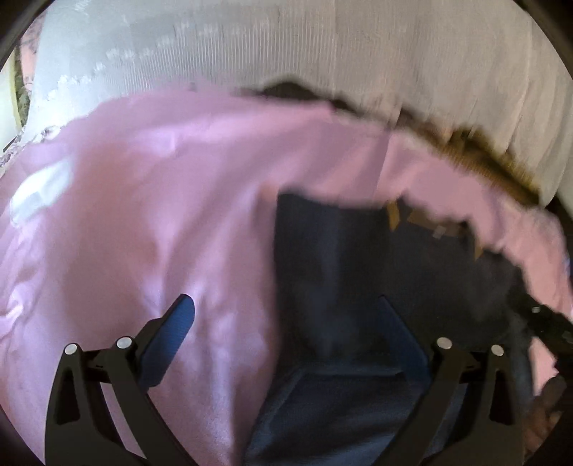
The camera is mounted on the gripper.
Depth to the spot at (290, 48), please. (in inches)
Approximately 12.9 in.

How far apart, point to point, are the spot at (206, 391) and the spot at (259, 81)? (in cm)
Looks like 50.8 cm.

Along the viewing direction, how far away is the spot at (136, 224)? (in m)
0.154 m from the camera.

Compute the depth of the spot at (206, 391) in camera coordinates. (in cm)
Roughly 9.7 cm from the viewpoint.

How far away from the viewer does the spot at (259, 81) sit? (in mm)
The depth is 388 mm.

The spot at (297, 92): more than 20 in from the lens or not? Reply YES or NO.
NO

